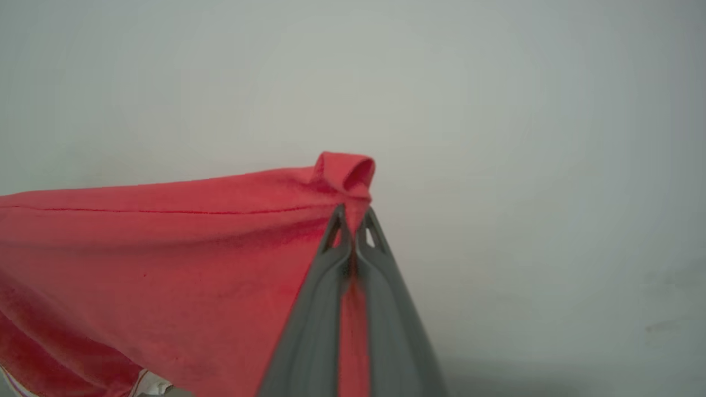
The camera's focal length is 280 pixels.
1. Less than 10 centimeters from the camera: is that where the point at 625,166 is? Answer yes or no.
no
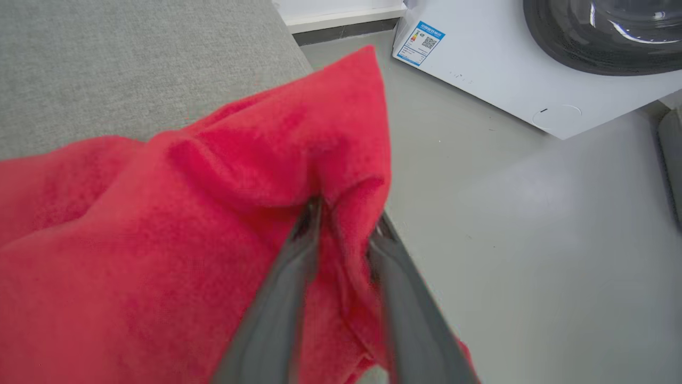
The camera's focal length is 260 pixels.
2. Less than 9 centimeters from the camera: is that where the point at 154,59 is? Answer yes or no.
no
